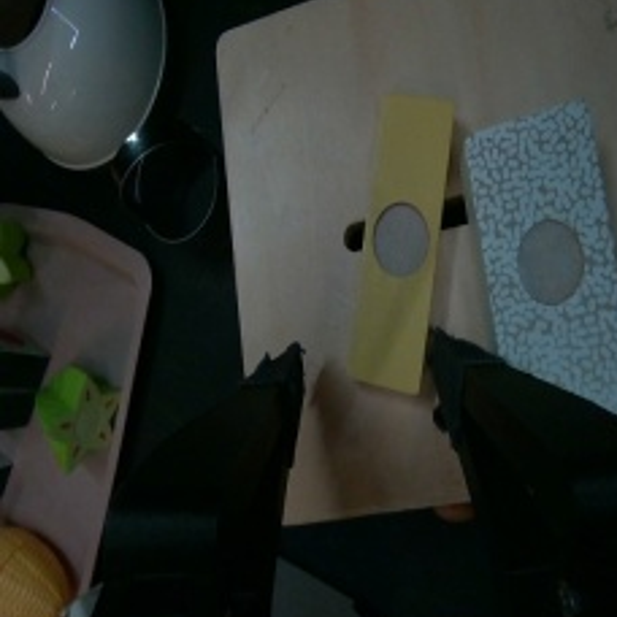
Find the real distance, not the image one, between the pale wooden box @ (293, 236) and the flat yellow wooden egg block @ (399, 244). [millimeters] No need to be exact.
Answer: around 42 mm
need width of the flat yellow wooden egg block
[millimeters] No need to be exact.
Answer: around 24 mm
